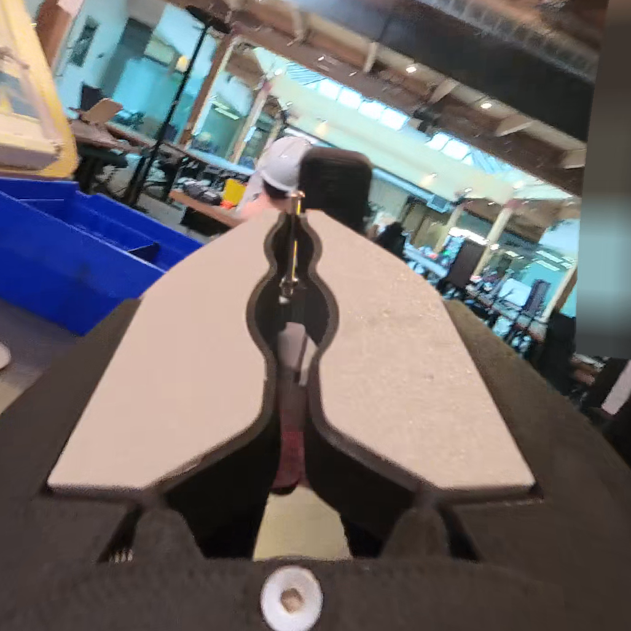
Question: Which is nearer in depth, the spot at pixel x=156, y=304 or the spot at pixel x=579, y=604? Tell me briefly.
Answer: The spot at pixel x=579, y=604.

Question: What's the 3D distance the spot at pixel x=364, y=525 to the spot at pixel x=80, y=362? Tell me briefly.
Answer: Around 2.0 inches, point to point.

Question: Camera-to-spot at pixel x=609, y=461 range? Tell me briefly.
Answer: 2.8 inches or so.

